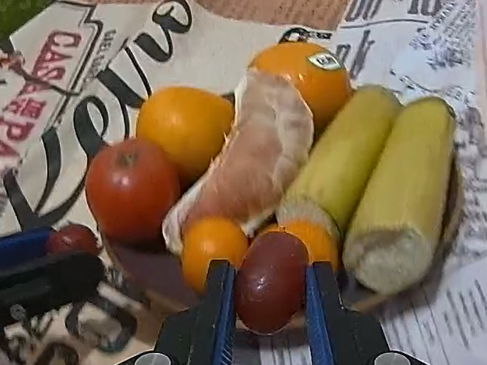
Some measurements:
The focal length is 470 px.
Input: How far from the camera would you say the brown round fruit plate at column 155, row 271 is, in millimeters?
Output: 206 mm or so.
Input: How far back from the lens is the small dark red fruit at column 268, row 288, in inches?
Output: The camera is 4.3 in from the small dark red fruit at column 268, row 288.
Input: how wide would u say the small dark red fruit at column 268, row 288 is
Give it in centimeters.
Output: It measures about 1.7 cm.
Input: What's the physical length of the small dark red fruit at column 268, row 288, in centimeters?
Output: It's 2.7 cm long.
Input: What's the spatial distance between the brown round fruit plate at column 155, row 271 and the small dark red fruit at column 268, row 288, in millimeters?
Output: Looks like 113 mm.
